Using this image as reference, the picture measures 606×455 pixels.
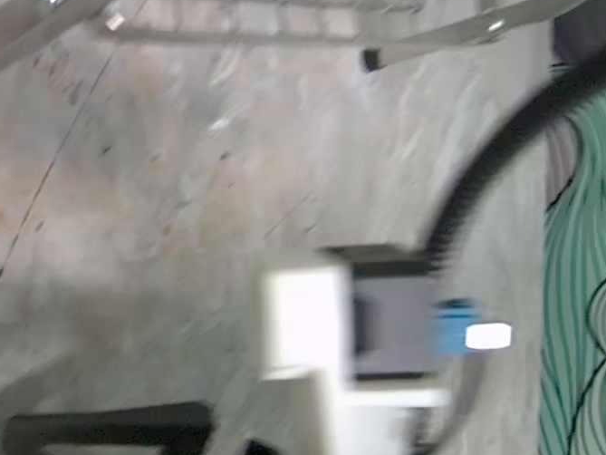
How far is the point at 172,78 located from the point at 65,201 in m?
0.087

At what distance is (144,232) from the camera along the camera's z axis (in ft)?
0.917

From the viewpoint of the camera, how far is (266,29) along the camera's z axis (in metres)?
0.362

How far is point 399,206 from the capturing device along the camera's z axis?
49.2 centimetres

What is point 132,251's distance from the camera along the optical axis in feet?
0.895

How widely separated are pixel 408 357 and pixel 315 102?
251mm

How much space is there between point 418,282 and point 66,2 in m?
0.113

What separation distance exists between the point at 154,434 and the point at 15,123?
0.410 feet

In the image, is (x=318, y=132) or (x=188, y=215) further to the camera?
(x=318, y=132)

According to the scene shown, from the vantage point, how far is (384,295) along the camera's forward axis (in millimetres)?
169

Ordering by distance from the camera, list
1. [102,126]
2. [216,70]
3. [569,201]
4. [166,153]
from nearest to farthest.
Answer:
[102,126], [166,153], [216,70], [569,201]

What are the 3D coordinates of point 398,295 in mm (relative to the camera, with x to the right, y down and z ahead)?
(22, 17, 170)

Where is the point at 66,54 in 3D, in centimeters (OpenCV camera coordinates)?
(-10.0, -6.9, 24.4)

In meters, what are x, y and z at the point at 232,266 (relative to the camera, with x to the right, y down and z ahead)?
(-0.040, 0.020, 0.331)

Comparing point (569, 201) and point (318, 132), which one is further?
point (569, 201)

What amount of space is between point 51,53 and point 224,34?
0.113m

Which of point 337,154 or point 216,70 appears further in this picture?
point 337,154

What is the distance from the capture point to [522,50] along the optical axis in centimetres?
71.5

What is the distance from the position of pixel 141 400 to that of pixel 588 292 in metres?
0.655

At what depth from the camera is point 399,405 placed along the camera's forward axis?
0.175 meters

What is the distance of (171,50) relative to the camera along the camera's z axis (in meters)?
0.297

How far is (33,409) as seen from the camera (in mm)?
226

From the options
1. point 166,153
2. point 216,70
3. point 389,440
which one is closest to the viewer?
point 389,440
